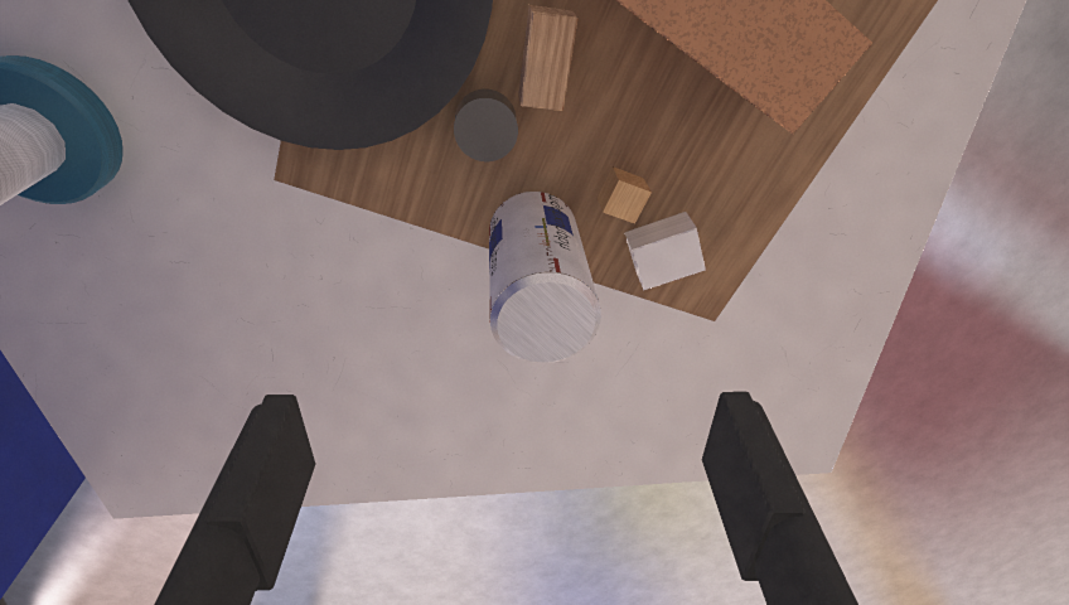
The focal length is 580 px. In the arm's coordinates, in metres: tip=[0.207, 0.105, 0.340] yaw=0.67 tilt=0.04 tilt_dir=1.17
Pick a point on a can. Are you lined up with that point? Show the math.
Can: at (540, 280)
Where the gripper would land: (494, 82)
Error right in the image ≈ 0.024 m
Error up in the image ≈ -0.078 m
Image right, in the arm's axes = (cos(yaw), sin(yaw)) = (cos(0.67), sin(0.67)) = (0.784, 0.621)
Image up, in the arm's axes = (-sin(yaw), cos(yaw)) = (-0.621, 0.784)
Move = error right × image right + error up × image up = 0.024 × (0.784, 0.621) + (-0.078) × (-0.621, 0.784) = (0.067, -0.046) m
Target = tip + move = (0.207, 0.105) + (0.067, -0.046) = (0.274, 0.059) m
Length of the move = √(0.067² + (-0.046)²) = 0.081 m
Lined up (within 0.02 m)? 0.081 ≥ 0.02, so no
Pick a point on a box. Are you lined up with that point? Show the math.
Box: at (763, 48)
Where the gripper would land: (494, 82)
Error right in the image ≈ 0.145 m
Error up in the image ≈ 0.035 m
Image right, in the arm's axes = (cos(yaw), sin(yaw)) = (cos(0.67), sin(0.67)) = (0.784, 0.621)
Image up, in the arm's axes = (-sin(yaw), cos(yaw)) = (-0.621, 0.784)
Move = error right × image right + error up × image up = 0.145 × (0.784, 0.621) + 0.035 × (-0.621, 0.784) = (0.092, 0.117) m
Target = tip + move = (0.207, 0.105) + (0.092, 0.117) = (0.299, 0.222) m
Length of the move = √(0.092² + 0.117²) = 0.149 m
Lined up (within 0.02 m)? 0.149 ≥ 0.02, so no
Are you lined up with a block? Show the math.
Block: at (547, 57)
Where the gripper would land: (494, 82)
Error right in the image ≈ 0.032 m
Error up in the image ≈ 0.022 m
Image right, in the arm's axes = (cos(yaw), sin(yaw)) = (cos(0.67), sin(0.67)) = (0.784, 0.621)
Image up, in the arm's axes = (-sin(yaw), cos(yaw)) = (-0.621, 0.784)
Move = error right × image right + error up × image up = 0.032 × (0.784, 0.621) + 0.022 × (-0.621, 0.784) = (0.011, 0.037) m
Target = tip + move = (0.207, 0.105) + (0.011, 0.037) = (0.218, 0.142) m
Length of the move = √(0.011² + 0.037²) = 0.039 m
Lined up (within 0.02 m)? 0.039 ≥ 0.02, so no
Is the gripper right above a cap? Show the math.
Cap: at (485, 125)
Where the gripper would land: (494, 82)
Error right in the image ≈ -0.005 m
Error up in the image ≈ -0.021 m
Image right, in the arm's axes = (cos(yaw), sin(yaw)) = (cos(0.67), sin(0.67)) = (0.784, 0.621)
Image up, in the arm's axes = (-sin(yaw), cos(yaw)) = (-0.621, 0.784)
Move = error right × image right + error up × image up = -0.005 × (0.784, 0.621) + (-0.021) × (-0.621, 0.784) = (0.009, -0.020) m
Target = tip + move = (0.207, 0.105) + (0.009, -0.020) = (0.216, 0.085) m
Length of the move = √(0.009² + (-0.020)²) = 0.022 m
Lined up (within 0.02 m)? 0.022 ≥ 0.02, so no
